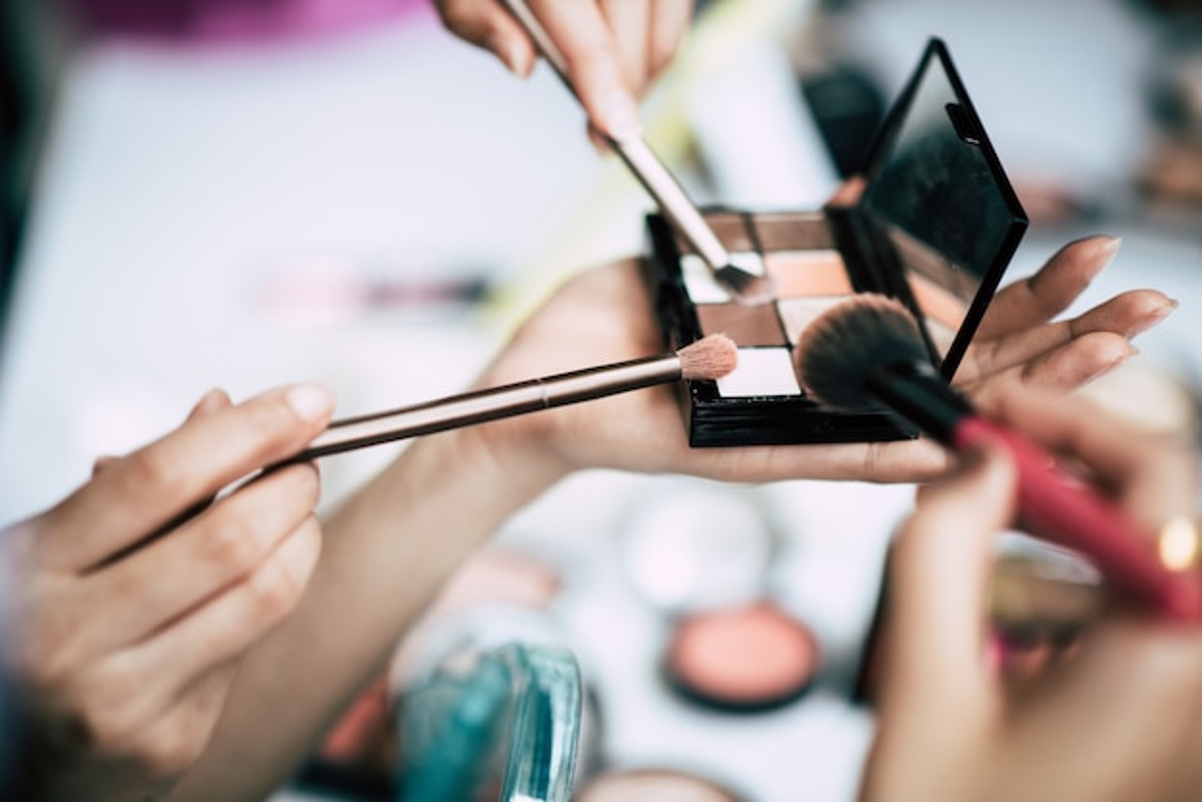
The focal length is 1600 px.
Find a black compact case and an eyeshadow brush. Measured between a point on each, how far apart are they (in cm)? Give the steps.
Black compact case: pixel (838, 254), depth ≈ 44.8 cm
Eyeshadow brush: pixel (523, 396), depth ≈ 38.3 cm
Gap across the image ≈ 9.4 cm
Depth gap = 44.8 - 38.3 = 6.5 cm
Straight-line distance = √(gap across the image² + depth gap²) = √(9.4² + 6.5²) = 11.4 cm
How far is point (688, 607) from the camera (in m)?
0.577
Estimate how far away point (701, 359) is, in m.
0.391
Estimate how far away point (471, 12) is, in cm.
47.1
